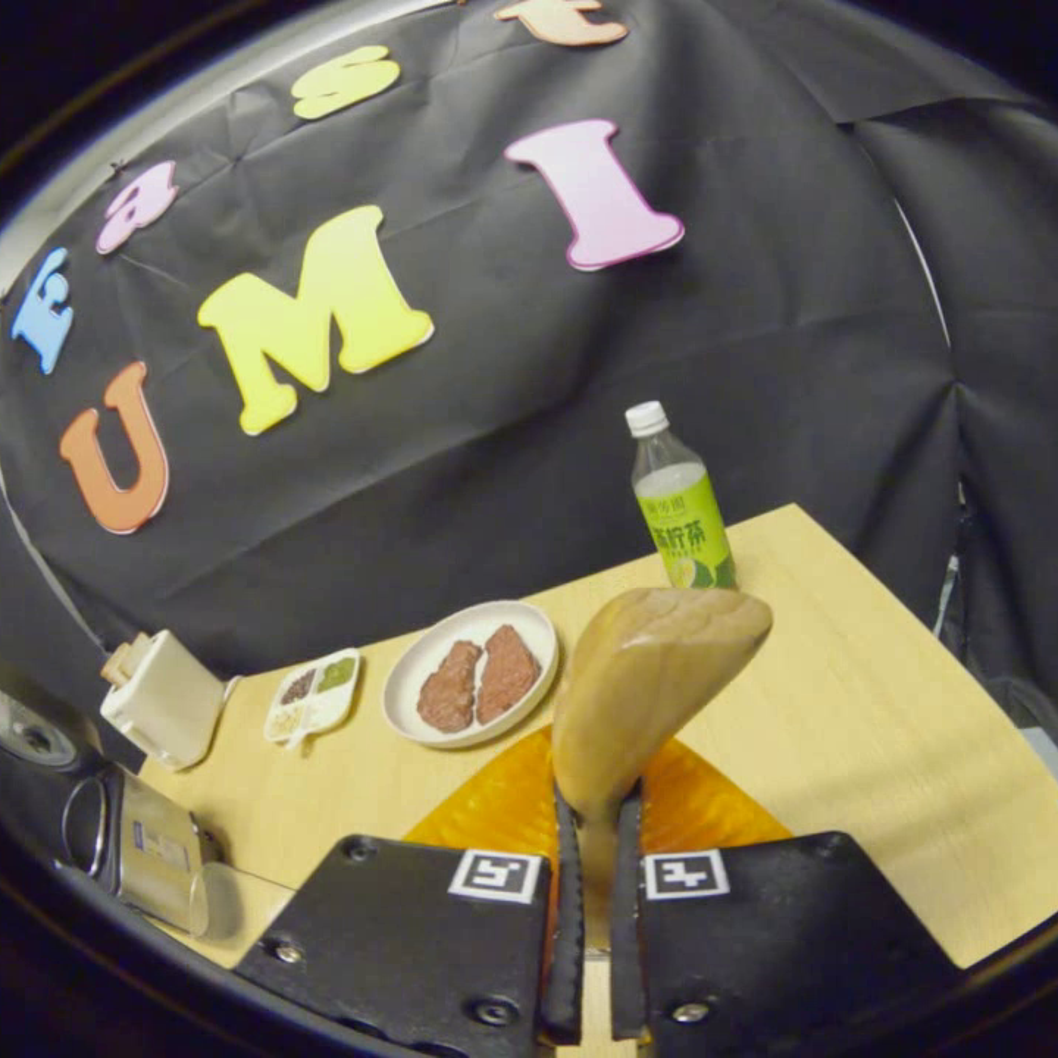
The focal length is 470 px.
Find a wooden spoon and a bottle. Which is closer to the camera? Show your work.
Wooden spoon: pixel (642, 691), depth ≈ 8.1 cm
Bottle: pixel (684, 507), depth ≈ 35.5 cm
Compare the depths: 8.1 < 35.5
Answer: wooden spoon
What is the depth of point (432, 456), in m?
0.611
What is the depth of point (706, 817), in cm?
8.7
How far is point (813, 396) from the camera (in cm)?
60.4
